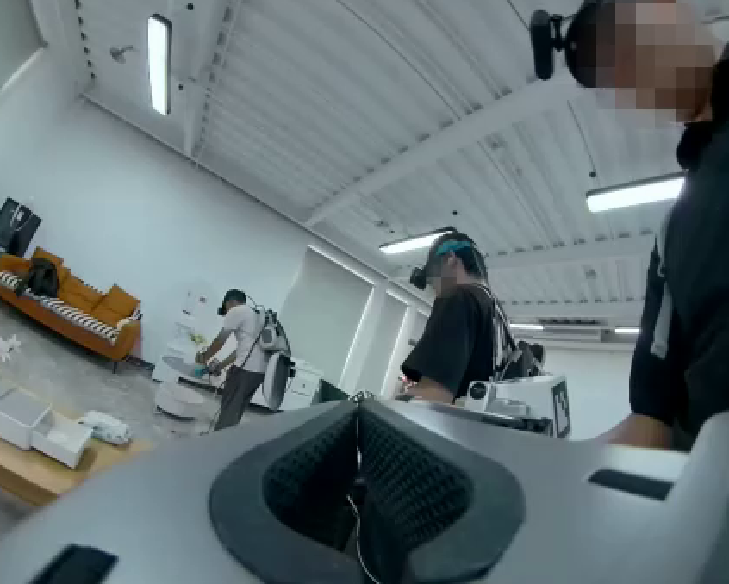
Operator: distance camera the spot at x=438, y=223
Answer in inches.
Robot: about 117.6 inches
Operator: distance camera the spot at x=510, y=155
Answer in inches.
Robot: about 69.2 inches
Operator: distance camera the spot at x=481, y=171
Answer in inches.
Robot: about 79.8 inches
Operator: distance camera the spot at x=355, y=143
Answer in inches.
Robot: about 86.9 inches
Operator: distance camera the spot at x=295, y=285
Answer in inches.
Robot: about 153.7 inches
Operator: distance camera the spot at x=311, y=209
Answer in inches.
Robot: about 143.2 inches
